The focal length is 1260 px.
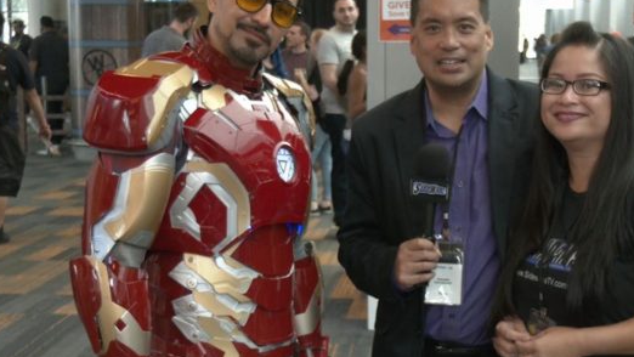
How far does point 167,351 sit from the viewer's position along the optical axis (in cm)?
245

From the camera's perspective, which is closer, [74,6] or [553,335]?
[553,335]

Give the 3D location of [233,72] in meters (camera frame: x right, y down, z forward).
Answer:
(-0.16, -0.21, 2.50)

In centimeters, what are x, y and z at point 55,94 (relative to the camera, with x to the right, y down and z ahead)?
(-360, -116, 1767)

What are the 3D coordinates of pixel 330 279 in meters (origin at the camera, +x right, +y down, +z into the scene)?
(0.09, 0.66, 8.17)

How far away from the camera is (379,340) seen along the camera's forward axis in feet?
8.73

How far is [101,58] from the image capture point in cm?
1688

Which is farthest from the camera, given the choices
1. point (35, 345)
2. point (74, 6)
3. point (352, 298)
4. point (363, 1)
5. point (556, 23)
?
point (556, 23)

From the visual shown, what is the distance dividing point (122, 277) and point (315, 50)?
25.2ft

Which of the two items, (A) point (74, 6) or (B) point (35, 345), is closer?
(B) point (35, 345)

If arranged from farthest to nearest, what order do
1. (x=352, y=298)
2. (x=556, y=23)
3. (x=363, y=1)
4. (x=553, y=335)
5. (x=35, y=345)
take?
(x=556, y=23) > (x=363, y=1) > (x=352, y=298) > (x=35, y=345) > (x=553, y=335)

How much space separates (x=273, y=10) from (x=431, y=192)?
1.62 feet

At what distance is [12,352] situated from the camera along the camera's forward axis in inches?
248

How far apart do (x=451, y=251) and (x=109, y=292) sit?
630 mm

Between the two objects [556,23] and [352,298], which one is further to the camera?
[556,23]

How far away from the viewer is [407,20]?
21.2ft

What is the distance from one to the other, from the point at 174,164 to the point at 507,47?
444cm

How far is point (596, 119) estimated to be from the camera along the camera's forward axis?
2.24 metres

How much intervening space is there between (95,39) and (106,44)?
0.50 feet

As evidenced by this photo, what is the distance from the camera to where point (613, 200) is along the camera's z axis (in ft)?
7.22

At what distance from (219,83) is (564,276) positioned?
2.50ft

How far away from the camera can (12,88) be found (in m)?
9.33

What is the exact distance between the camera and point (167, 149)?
7.69 ft
